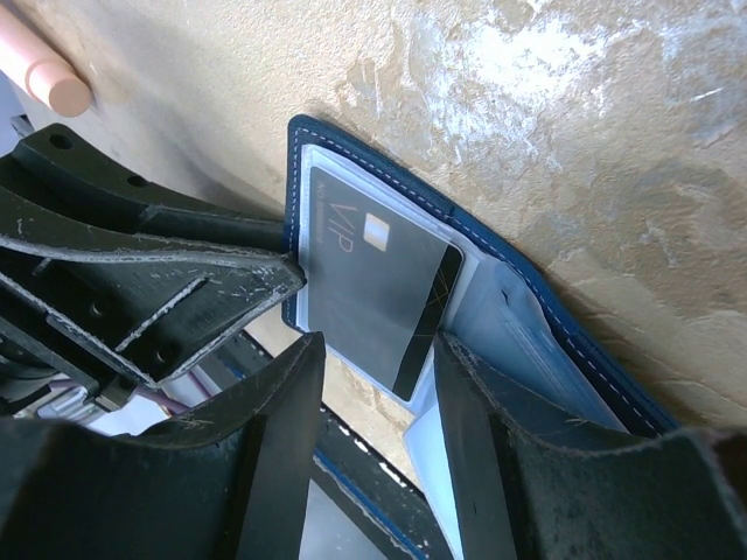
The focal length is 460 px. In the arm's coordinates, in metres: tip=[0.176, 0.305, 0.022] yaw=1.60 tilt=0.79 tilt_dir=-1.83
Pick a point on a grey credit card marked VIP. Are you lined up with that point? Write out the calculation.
Grey credit card marked VIP: at (375, 273)
Spot straight below the gripper: (400, 326)
Gap right in the image ≈ -0.009 m
Gap up in the image ≈ 0.018 m
Image right, in the arm's axes = (cos(yaw), sin(yaw)) = (cos(1.60), sin(1.60)) = (-0.029, 1.000)
Image up, in the arm's axes = (-sin(yaw), cos(yaw)) = (-1.000, -0.029)
Move = gap right × image right + gap up × image up = -0.009 × (-0.029, 1.000) + 0.018 × (-1.000, -0.029) = (-0.018, -0.010) m
Goal = tip + move = (0.176, 0.305) + (-0.018, -0.010) = (0.158, 0.295) m
Length of the move = √((-0.018)² + (-0.010)²) = 0.021 m
Lined up (within 0.02 m)? 0.021 ≥ 0.02, so no
